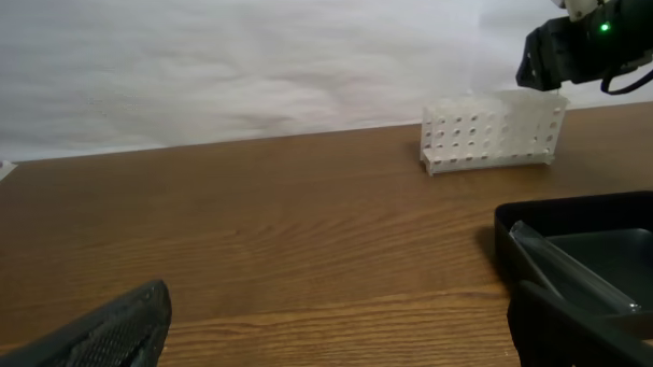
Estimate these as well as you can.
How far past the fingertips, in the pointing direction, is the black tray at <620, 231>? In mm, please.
About 244 mm.
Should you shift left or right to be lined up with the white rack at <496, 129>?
Right.
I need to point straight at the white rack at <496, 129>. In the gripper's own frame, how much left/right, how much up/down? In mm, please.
189 mm right; 80 mm down.
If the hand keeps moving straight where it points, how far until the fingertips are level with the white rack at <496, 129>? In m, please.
About 0.383 m.
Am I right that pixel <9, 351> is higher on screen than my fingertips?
No.
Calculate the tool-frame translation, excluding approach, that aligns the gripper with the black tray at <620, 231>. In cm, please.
28.1 cm right; 14.1 cm down.
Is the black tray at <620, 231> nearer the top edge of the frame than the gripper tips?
Yes.
